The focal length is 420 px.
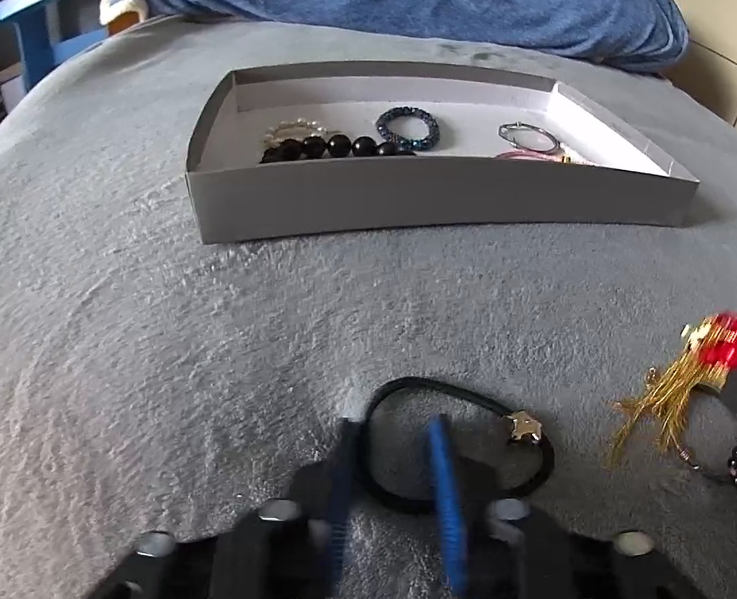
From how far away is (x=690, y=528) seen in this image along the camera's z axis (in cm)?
8.9

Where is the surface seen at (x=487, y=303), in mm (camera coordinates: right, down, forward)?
(46, 1, 157)

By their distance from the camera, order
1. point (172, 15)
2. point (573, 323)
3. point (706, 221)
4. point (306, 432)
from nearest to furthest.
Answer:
point (306, 432) → point (573, 323) → point (706, 221) → point (172, 15)

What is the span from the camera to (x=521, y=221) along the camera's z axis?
19.7cm

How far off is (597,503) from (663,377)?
0.062m

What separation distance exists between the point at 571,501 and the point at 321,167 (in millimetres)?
146

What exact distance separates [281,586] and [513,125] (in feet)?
1.081

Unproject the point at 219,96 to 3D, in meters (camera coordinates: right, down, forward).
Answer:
(-0.101, -0.136, 0.242)

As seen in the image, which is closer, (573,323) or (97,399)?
(97,399)

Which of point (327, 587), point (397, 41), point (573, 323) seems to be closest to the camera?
point (327, 587)

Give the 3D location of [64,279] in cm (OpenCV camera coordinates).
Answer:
(-14.3, -1.2, 15.7)

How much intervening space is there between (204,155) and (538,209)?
0.553 ft

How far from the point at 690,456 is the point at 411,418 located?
10.6 centimetres

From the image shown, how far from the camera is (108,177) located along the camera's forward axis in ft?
0.733

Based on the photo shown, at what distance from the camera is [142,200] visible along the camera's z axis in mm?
203

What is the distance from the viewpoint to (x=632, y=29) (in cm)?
65.1

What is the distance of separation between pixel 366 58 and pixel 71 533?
511mm

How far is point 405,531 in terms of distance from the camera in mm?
97

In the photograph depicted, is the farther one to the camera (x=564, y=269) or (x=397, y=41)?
(x=397, y=41)

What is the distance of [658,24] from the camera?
63.6 cm

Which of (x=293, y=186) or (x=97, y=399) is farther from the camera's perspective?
(x=293, y=186)

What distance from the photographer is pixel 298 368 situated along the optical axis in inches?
5.23

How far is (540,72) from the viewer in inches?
19.98
